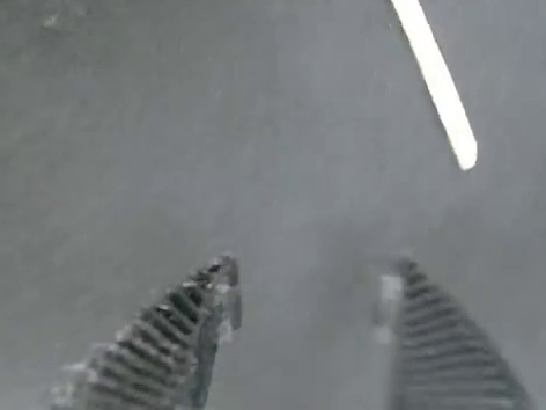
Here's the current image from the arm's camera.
Q: Distance of pixel <278, 284> from the lens (cm)? Return JSON.
A: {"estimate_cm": 18.5}
Q: For this image, determine the depth of pixel <543, 395>. (Unit: cm) Return JSON.
A: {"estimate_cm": 21.7}
Q: Pixel <279, 368> farther than pixel <270, 125> by (cm)? Return JSON.
A: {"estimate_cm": 3.9}
Q: How far does pixel <545, 53> sit from pixel <278, 284> (cm)? Return JSON.
A: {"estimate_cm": 11.1}
Q: camera to pixel <142, 396> longer than camera to pixel <545, 53>? Return JSON.
A: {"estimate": false}
Q: Work out how far pixel <363, 107> is from the camera's viewpoint. (Unit: cm) Return JSON.
A: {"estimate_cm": 16.1}
